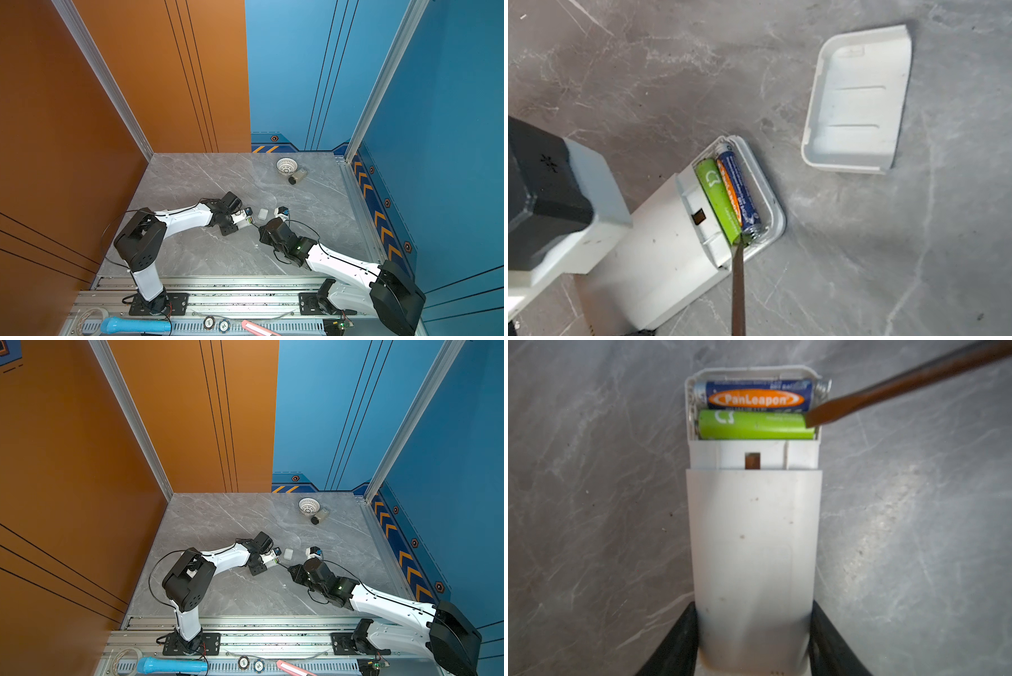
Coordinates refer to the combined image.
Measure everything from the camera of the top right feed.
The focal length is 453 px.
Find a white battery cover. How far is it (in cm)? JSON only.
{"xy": [857, 100], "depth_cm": 19.4}
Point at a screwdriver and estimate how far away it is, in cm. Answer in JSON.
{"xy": [740, 326], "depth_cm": 14.3}
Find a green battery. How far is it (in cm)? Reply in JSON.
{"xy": [715, 194], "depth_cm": 20.9}
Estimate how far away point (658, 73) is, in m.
0.280
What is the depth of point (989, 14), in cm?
17.1
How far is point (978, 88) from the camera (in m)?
0.168
